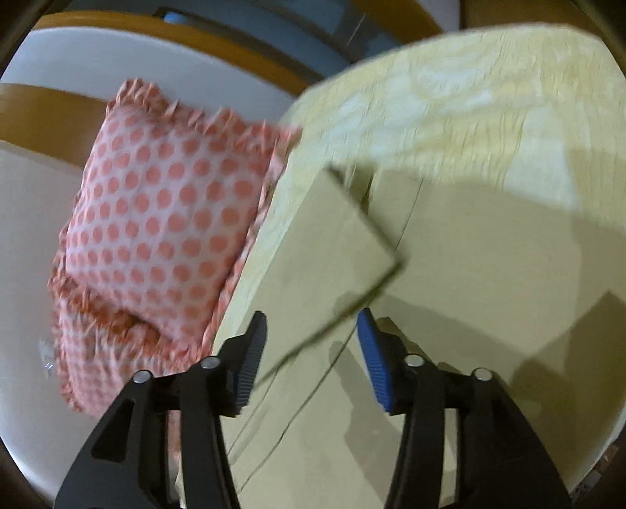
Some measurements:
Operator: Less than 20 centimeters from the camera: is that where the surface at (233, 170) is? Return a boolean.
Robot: False
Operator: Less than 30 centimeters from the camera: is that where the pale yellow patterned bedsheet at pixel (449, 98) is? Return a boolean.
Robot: True
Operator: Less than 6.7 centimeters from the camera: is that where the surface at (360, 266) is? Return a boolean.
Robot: False
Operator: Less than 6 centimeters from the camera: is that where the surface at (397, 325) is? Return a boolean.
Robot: False
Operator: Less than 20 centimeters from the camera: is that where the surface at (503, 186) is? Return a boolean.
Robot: True
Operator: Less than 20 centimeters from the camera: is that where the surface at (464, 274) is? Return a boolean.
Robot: True
